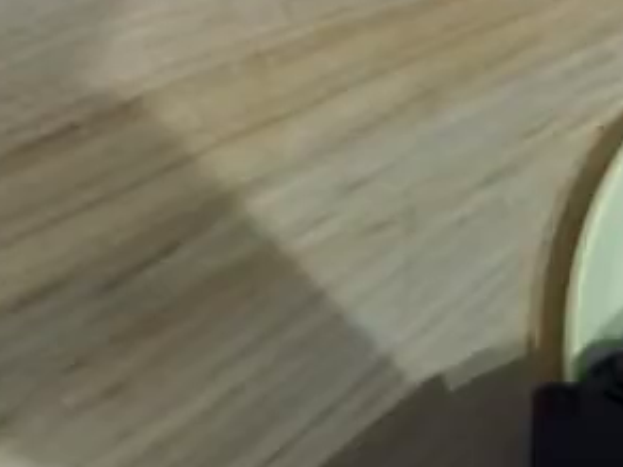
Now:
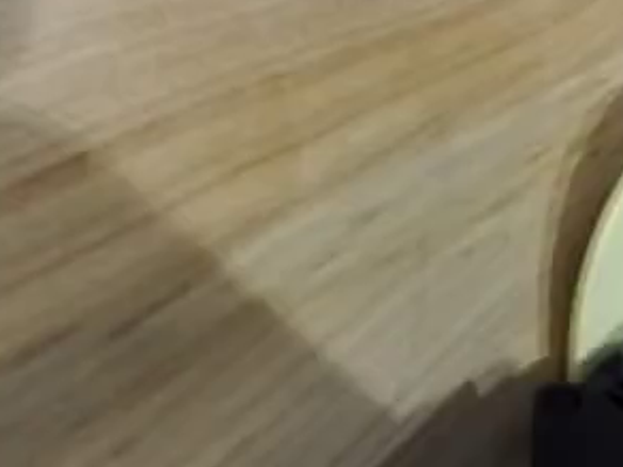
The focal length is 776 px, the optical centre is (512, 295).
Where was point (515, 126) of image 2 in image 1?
[512, 101]
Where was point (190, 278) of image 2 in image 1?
[179, 238]
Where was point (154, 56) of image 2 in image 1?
[141, 36]
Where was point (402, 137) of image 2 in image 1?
[391, 111]
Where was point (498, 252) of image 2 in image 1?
[494, 223]
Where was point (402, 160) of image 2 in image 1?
[391, 133]
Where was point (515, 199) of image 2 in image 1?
[512, 171]
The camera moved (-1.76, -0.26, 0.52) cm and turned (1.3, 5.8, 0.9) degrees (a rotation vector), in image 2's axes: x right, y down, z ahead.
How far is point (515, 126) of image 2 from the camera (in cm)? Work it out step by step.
Match in image 1: (512, 101)
Lens distortion: small
Corrected for the turn = (512, 101) rotated by (-1.3, -5.8, -0.9) degrees = (430, 119)
Parallax in x = 430 - 515 = -85 px
Pixels from centre = 430 - 512 = -82 px
Depth = (focal length * move right - pixels from centre * move ahead) / parallax = (776 * (-1.76) - (-82) * 0.52) / (-85) = (-1365.76 - (-42.64)) / (-85) = -1323.12 / (-85) = 15.6 cm
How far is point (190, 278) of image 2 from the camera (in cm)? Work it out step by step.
Match in image 1: (179, 238)
Lens distortion: small
Corrected for the turn = (179, 238) rotated by (-1.3, -5.8, -0.9) degrees = (81, 259)
Parallax in x = 81 - 190 = -109 px
Pixels from centre = 81 - 512 = -431 px
Depth = (focal length * move right - pixels from centre * move ahead) / parallax = (776 * (-1.76) - (-431) * 0.52) / (-109) = (-1365.76 - (-224.12)) / (-109) = -1141.64 / (-109) = 10.5 cm
